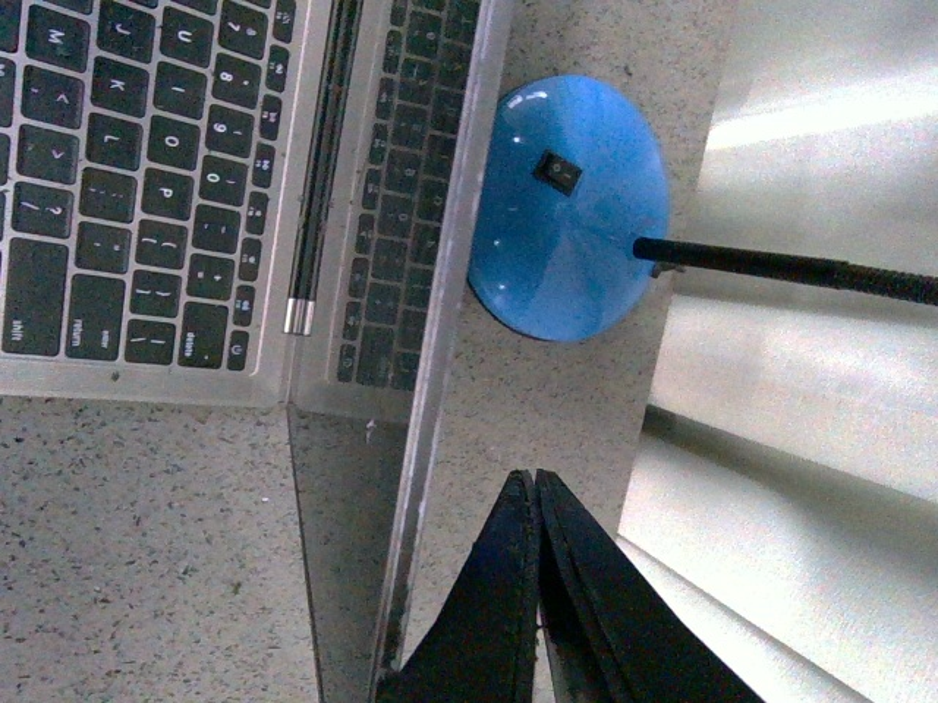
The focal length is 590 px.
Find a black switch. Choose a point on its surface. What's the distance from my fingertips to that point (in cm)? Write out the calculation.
Where the fingertips would meet: pixel (515, 489), depth ≈ 10.0 cm
Black switch: pixel (557, 173), depth ≈ 27.5 cm
Forward = object depth − fingertip depth = 27.5 − 10.0 = 17.5 cm
Right of the fingertips ≈ 3.3 cm
Down from the fingertips ≈ -11.0 cm
Straight-line distance = √(forward² + right² + down²) = √(17.5² + 3.3² + (-11.0)²) = 20.9 cm
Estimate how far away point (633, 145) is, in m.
0.314
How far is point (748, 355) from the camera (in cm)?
32.9
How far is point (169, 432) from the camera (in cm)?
24.2
